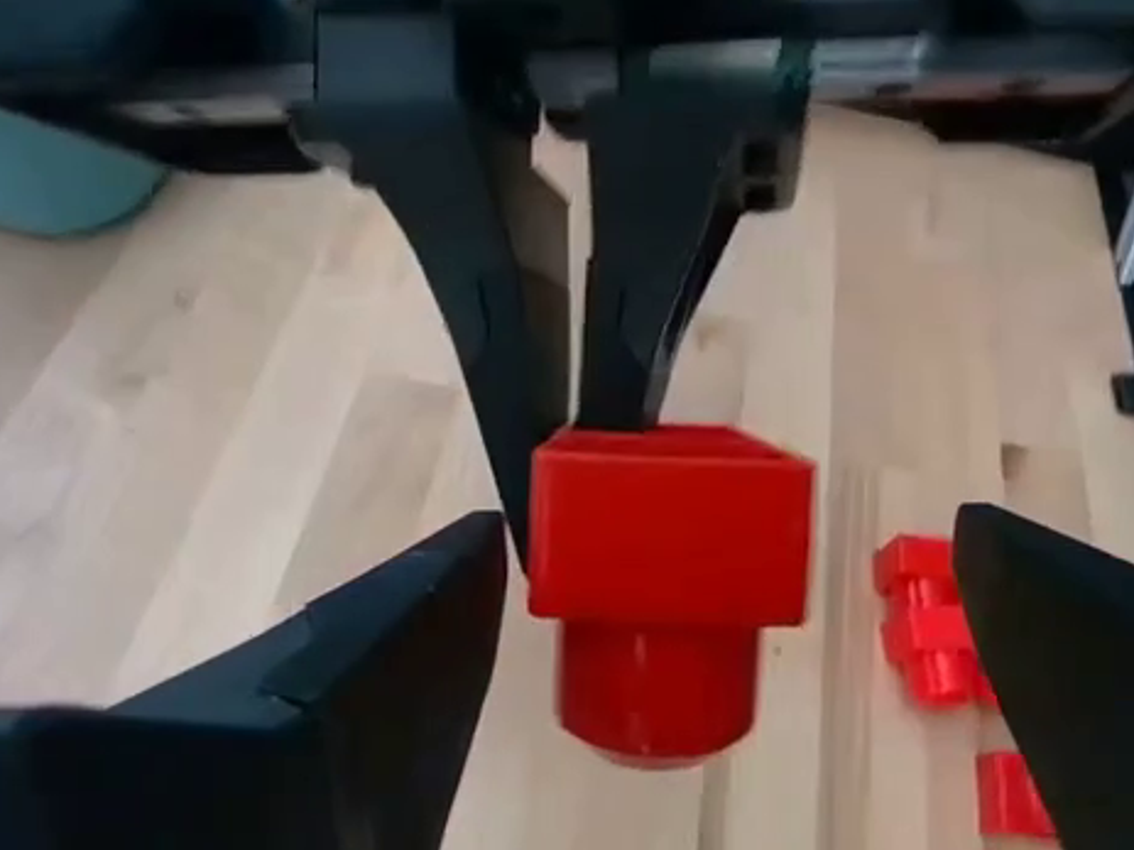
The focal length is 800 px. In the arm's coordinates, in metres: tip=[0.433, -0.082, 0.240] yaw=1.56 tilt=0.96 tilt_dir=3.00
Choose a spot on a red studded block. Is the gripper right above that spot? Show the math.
Red studded block: pixel (669, 545)
Going straight down, the gripper lands at: (723, 558)
Offset right in the picture ~ -0.011 m
Offset up in the picture ~ -0.007 m
Picture right, in the arm's axes = (cos(yaw), sin(yaw)) = (cos(1.56), sin(1.56)) = (0.011, 1.000)
Picture up, in the arm's axes = (-sin(yaw), cos(yaw)) = (-1.000, 0.011)
Move = offset right * picture right + offset up * picture up = -0.011 * (0.011, 1.000) + (-0.007) * (-1.000, 0.011) = (0.007, -0.011) m
New position = tip + move = (0.433, -0.082) + (0.007, -0.011) = (0.440, -0.093) m
Length of the move = sqrt(0.007**2 + (-0.011)**2) = 0.013 m
Lined up (within 0.02 m)? 0.013 < 0.02, so yes
